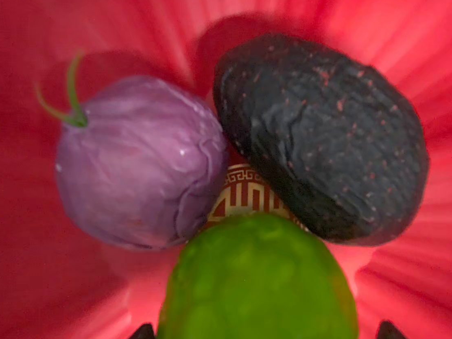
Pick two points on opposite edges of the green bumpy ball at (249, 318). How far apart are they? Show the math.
True size ≈ 6.3 cm
Opposite edges: (159, 318), (357, 318)
Size in the image = 357 - 159 = 198 px
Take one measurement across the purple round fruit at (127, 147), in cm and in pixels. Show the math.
True size ≈ 5.1 cm
Opposite edges: (103, 241), (146, 76)
Size in the image = sqrt((146 - 103)^2 + (241 - 76)^2) = 171 px
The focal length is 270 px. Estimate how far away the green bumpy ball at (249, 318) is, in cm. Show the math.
Depth = focal length * true size / size in the image = 270 * 6.3 / 198 = 8.6 cm
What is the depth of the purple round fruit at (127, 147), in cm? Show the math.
Depth = focal length * true size / size in the image = 270 * 5.1 / 171 = 8.1 cm
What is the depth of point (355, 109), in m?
0.084
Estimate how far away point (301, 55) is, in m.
0.086
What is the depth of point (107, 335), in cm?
12.4
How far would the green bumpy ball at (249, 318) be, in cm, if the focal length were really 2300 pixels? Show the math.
Depth = focal length * true size / size in the image = 2300 * 6.3 / 198 = 73.2 cm
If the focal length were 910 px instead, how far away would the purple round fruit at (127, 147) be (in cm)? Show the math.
Depth = focal length * true size / size in the image = 910 * 5.1 / 171 = 27.1 cm
